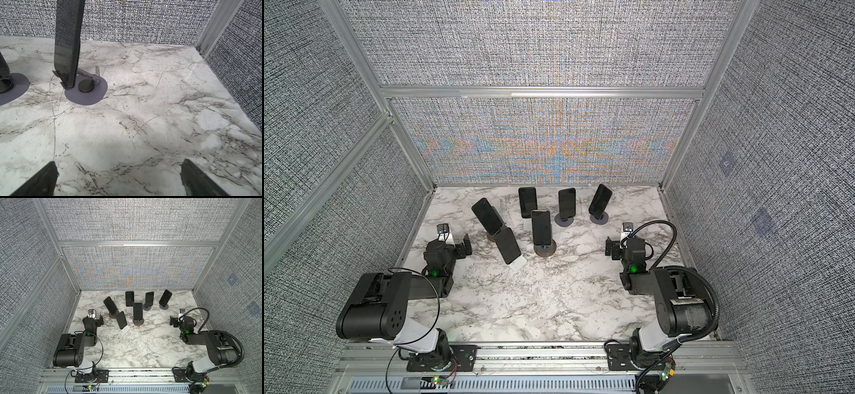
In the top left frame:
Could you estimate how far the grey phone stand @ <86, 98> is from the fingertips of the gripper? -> 15.4 centimeters
